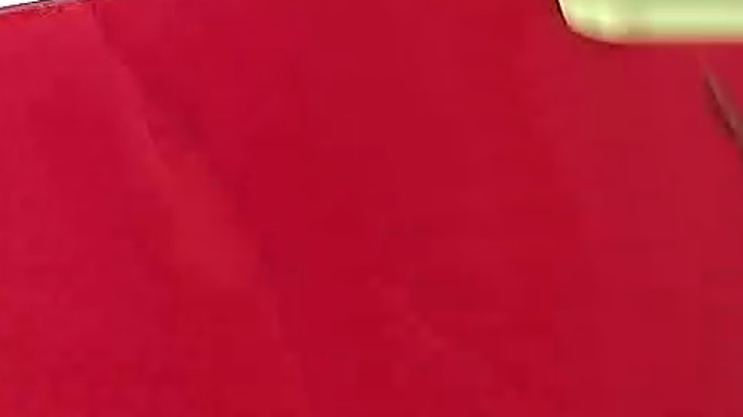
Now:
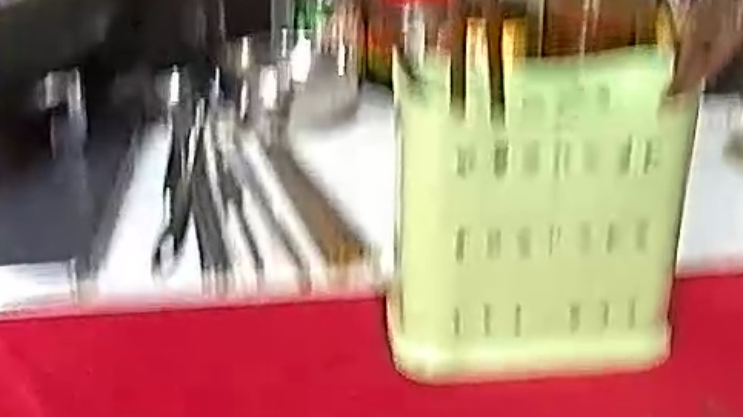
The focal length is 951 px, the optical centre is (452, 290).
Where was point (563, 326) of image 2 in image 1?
out of view
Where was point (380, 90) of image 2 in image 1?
out of view
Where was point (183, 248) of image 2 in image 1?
out of view
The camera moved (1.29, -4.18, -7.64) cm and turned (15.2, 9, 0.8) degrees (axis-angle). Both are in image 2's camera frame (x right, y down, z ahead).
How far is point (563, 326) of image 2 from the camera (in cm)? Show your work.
In image 1: out of view, so can't triangulate
Depth ≈ 46.2 cm
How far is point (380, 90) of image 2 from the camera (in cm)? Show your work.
In image 1: out of view, so can't triangulate
Depth ≈ 87.4 cm
